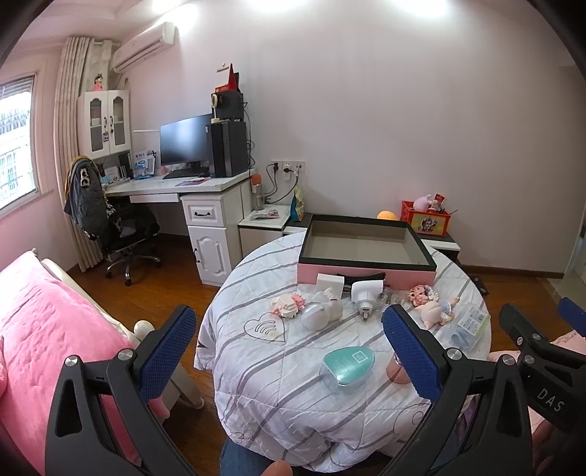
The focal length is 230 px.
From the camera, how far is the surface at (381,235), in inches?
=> 23.5 in
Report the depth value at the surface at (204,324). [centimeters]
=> 42.6 cm
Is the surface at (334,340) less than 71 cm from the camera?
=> yes
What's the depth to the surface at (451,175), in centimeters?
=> 129.2 cm
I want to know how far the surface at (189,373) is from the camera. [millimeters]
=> 899 mm
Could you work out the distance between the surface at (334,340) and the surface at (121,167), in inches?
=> 103.5 in
